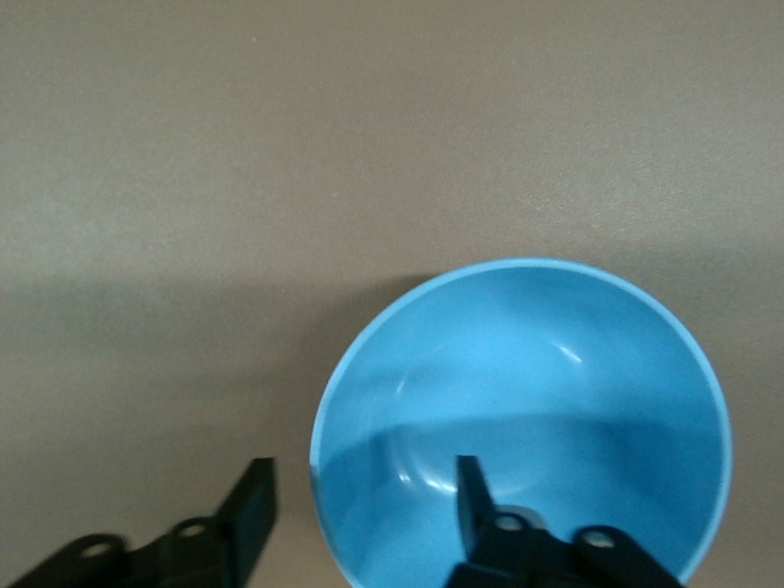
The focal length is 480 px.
The lateral offset of the blue bowl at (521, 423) from the gripper fingertips is 0.06 metres to the right.
The blue bowl lies ahead of the gripper tips, along the gripper axis, by 0.03 metres.
